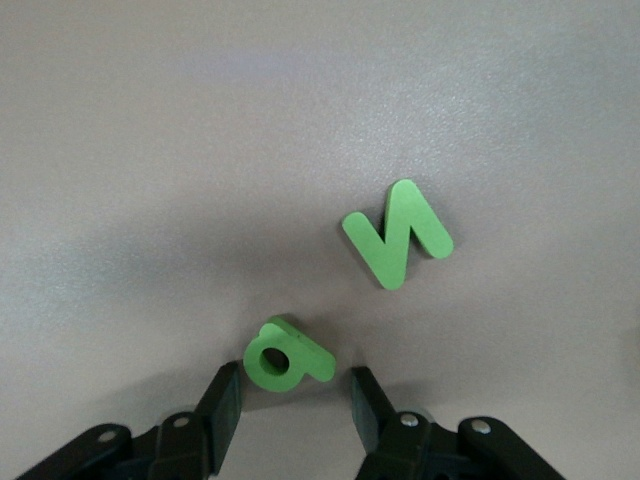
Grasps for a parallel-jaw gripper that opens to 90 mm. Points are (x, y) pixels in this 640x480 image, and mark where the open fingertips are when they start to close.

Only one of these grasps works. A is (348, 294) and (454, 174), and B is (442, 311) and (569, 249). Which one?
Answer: A

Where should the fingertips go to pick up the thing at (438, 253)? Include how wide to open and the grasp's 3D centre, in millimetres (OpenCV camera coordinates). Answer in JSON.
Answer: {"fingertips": [[337, 273], [458, 193]], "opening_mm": 52, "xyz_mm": [27, -3, 142]}

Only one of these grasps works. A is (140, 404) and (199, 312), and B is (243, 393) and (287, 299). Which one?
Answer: B

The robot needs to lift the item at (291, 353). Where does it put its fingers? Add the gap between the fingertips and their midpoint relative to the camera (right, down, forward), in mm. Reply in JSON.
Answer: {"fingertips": [[255, 406], [321, 312]], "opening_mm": 47, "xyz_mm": [-13, 46, 150]}

